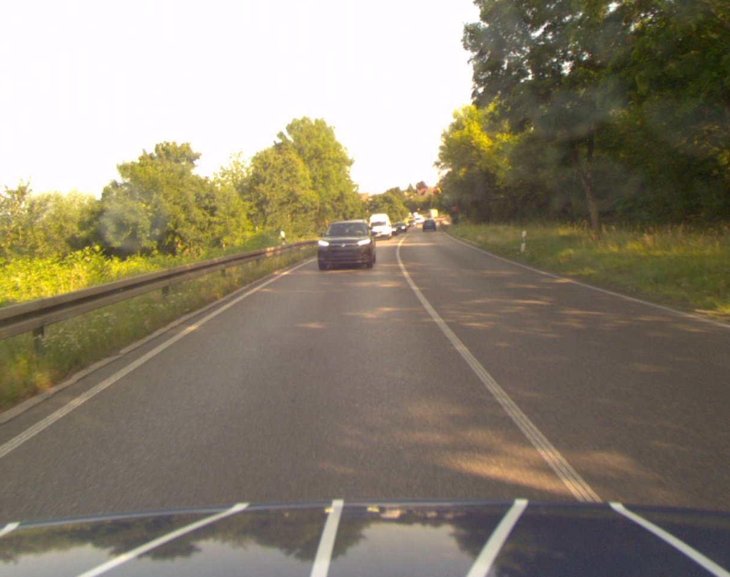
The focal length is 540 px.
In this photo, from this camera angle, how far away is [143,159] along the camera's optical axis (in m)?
35.9

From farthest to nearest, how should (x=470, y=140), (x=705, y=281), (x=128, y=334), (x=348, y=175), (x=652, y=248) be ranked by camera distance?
(x=348, y=175), (x=470, y=140), (x=652, y=248), (x=705, y=281), (x=128, y=334)

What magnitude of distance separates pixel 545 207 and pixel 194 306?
47.1 meters

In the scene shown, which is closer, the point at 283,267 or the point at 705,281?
the point at 705,281

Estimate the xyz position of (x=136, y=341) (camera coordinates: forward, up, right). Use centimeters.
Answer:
(740, -71, -317)

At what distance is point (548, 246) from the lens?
2332cm

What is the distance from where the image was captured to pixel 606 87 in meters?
17.8

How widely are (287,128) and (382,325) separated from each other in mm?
58121

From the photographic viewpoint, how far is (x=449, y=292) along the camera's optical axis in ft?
41.2

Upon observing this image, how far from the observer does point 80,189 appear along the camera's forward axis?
125 ft

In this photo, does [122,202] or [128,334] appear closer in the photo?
[128,334]

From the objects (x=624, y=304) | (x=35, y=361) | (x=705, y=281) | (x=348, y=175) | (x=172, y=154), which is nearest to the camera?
(x=35, y=361)

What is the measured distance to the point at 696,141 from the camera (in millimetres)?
28042

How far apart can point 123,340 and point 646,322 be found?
26.4 feet

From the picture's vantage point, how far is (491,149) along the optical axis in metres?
55.5

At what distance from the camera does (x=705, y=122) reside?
86.9 ft

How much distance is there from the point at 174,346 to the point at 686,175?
3173 centimetres

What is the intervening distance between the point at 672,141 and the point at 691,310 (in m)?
21.7

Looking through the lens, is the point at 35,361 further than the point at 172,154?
No

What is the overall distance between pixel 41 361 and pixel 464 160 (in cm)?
5899

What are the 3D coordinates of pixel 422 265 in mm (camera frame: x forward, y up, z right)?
(19907, 911, 1998)

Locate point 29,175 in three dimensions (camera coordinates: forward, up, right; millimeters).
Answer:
(33521, 7289, -21925)

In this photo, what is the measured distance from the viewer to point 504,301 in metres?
11.2
